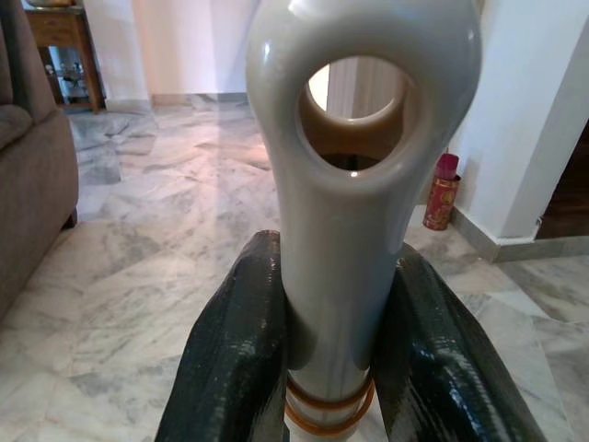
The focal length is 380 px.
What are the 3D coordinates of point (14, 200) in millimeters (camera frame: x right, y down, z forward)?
(-703, -50, 916)

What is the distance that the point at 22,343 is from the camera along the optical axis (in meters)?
0.954

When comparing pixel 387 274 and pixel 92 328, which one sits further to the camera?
pixel 92 328

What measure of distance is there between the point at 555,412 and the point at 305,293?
1066 millimetres

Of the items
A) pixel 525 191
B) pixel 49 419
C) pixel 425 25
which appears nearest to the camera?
pixel 425 25

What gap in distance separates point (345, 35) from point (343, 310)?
1.85 inches

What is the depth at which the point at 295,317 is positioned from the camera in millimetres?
68

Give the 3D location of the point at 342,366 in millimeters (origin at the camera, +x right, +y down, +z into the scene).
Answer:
(9, 30, 77)

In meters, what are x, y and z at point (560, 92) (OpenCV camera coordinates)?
(0.709, -0.346, 1.007)

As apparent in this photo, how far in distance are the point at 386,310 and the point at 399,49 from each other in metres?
0.048

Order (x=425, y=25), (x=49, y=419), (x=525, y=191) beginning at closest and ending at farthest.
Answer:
1. (x=425, y=25)
2. (x=49, y=419)
3. (x=525, y=191)

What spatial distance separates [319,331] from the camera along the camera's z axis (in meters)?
0.068

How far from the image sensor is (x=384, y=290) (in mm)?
67

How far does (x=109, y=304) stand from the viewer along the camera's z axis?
1.076 meters

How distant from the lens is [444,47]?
0.062m

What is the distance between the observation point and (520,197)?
1191 millimetres

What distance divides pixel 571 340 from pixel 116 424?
3.833ft

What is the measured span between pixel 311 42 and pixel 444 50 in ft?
0.074

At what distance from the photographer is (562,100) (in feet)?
3.351

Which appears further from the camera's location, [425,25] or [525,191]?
[525,191]

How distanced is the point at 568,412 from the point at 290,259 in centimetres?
108.9

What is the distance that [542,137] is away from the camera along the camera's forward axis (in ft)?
3.535
